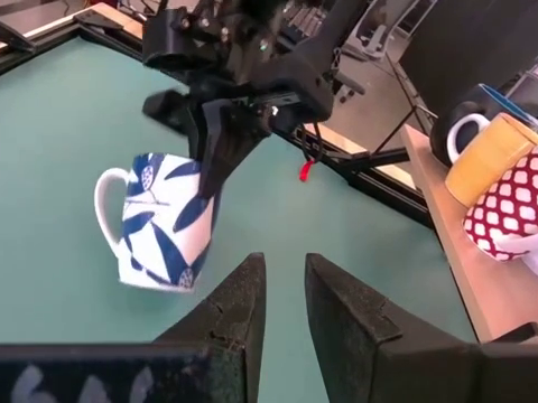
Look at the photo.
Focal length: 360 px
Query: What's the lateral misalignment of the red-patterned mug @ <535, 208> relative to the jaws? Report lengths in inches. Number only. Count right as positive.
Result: 10
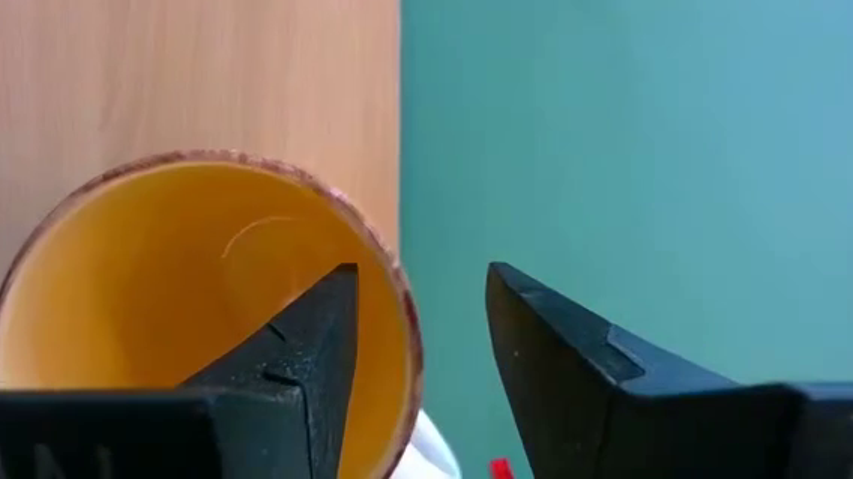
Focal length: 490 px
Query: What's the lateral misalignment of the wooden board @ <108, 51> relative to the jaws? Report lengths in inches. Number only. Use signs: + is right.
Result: -5
